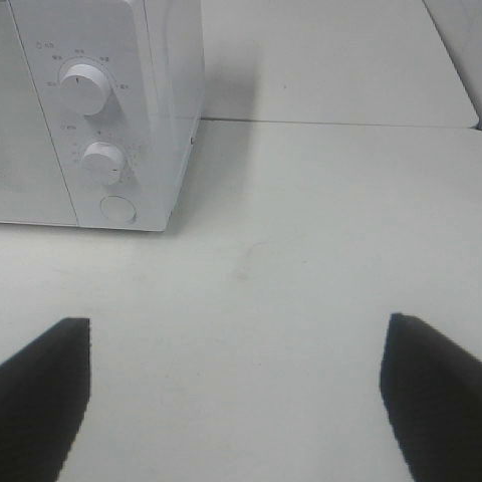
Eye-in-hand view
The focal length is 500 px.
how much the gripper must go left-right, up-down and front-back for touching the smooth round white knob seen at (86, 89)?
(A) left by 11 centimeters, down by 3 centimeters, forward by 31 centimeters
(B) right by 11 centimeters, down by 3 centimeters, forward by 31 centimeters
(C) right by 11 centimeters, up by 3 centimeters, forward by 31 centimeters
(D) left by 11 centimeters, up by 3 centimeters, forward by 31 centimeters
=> (D)
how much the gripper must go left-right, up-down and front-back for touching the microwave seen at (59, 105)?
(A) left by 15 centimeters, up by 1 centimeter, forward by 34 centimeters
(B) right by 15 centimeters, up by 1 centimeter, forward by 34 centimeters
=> (A)
